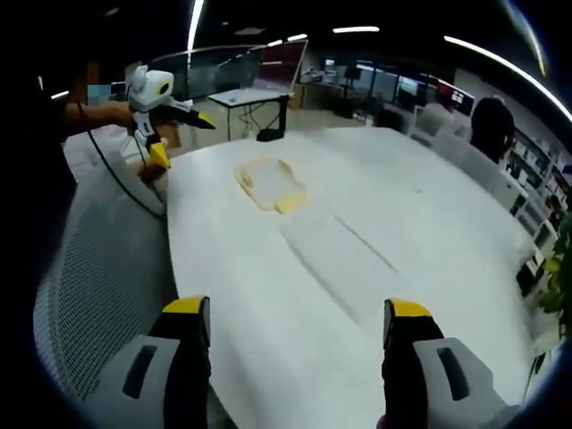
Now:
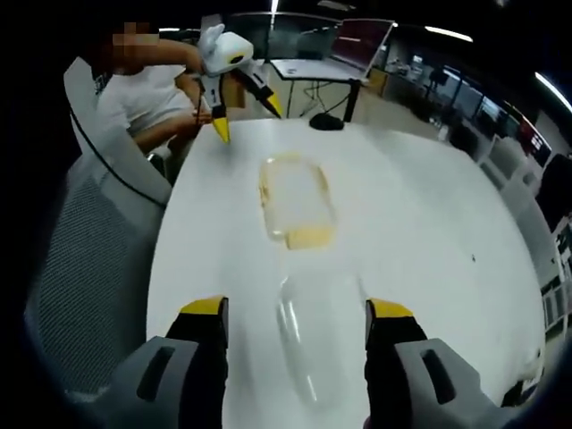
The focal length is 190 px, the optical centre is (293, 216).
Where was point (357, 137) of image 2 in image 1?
[299, 139]
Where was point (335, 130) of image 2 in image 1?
[279, 139]
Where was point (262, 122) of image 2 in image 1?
[215, 147]
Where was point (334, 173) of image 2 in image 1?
[290, 164]
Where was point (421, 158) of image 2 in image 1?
[351, 140]
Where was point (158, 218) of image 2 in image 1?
[163, 228]
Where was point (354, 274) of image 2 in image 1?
[334, 215]
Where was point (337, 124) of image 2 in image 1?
[279, 134]
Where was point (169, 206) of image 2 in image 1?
[169, 217]
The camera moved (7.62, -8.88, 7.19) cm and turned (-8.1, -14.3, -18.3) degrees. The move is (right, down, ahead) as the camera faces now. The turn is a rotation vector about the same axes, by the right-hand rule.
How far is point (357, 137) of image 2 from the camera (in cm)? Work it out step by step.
In image 1: (299, 139)
Lens distortion: too large to triangulate
Estimated depth ≈ 47.2 cm
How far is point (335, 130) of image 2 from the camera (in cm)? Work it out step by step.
In image 1: (279, 139)
Lens distortion: too large to triangulate
Estimated depth ≈ 47.9 cm
